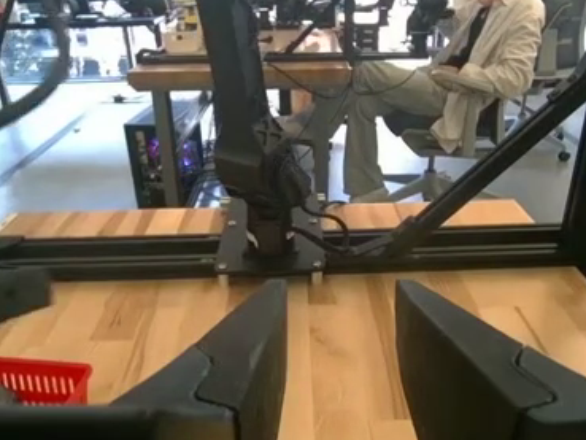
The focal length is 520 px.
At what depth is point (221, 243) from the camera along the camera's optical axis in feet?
2.062

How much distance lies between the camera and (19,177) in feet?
10.238

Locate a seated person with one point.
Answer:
[488, 19]

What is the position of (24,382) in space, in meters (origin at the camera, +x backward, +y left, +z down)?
(-0.408, 0.212, 0.128)

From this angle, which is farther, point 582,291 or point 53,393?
point 582,291

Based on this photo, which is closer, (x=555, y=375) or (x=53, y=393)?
(x=555, y=375)

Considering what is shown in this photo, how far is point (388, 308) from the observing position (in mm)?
540

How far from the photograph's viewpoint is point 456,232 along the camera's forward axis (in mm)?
634

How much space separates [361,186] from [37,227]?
178.2cm

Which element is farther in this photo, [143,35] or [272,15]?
[143,35]

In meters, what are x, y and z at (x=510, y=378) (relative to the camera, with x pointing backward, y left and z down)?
(-0.064, -0.027, 0.020)

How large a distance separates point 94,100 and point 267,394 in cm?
496.8

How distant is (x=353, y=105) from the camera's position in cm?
219.8

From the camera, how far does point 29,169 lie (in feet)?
10.575

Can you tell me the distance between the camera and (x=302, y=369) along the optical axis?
46.8 cm

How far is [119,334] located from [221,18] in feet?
1.053

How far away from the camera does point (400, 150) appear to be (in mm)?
2557

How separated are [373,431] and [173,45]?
1.905 m
